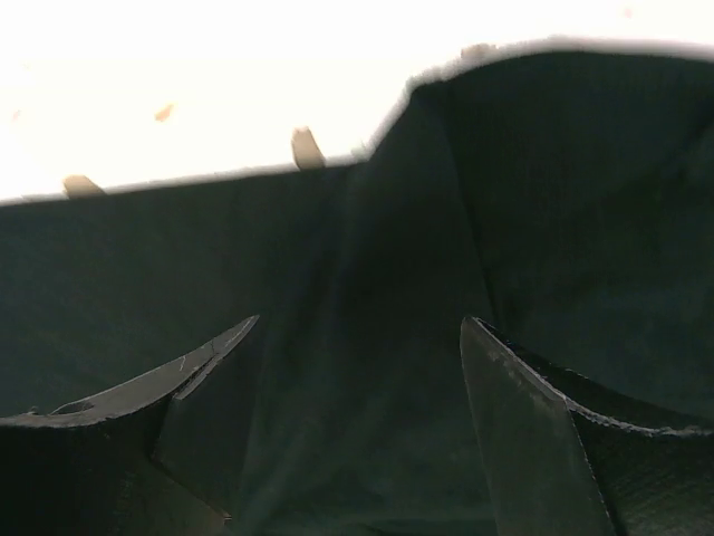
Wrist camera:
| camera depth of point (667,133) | 14.9cm |
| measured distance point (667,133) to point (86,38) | 22.4cm |
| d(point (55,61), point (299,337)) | 15.8cm |
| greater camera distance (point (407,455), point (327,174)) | point (407,455) |
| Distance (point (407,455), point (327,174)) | 15.0cm |
